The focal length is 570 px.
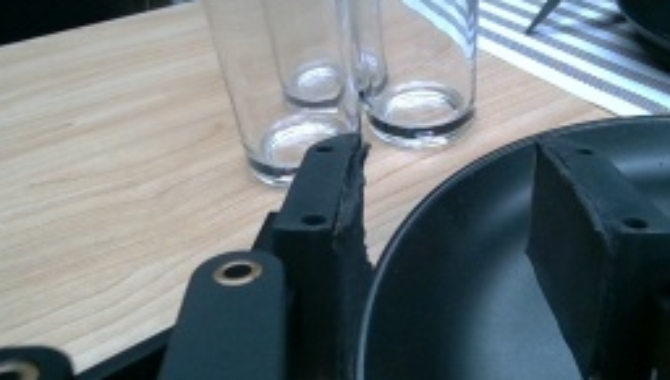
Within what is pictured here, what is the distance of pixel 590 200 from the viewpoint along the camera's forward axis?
3.08 inches

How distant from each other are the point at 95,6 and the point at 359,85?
1.521 meters

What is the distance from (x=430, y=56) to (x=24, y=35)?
1.771 m

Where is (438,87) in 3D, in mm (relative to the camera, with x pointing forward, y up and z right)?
(261, 48, 49)

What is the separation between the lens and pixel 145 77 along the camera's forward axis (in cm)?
39.1

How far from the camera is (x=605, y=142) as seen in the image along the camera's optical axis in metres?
0.210

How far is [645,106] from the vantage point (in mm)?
283

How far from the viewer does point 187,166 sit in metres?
0.295

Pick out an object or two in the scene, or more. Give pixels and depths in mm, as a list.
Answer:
- striped placemat (569,53): 343 mm

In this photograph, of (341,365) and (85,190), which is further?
(85,190)

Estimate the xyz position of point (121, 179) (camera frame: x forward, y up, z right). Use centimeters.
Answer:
(29.3, 0.6, -10.4)

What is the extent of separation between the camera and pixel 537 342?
172mm

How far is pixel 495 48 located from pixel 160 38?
10.10 inches

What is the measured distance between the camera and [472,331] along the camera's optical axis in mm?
171

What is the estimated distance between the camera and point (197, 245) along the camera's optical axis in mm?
245

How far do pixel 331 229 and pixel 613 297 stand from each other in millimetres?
39

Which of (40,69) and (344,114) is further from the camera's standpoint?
(40,69)

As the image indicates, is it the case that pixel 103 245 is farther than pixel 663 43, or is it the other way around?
pixel 663 43
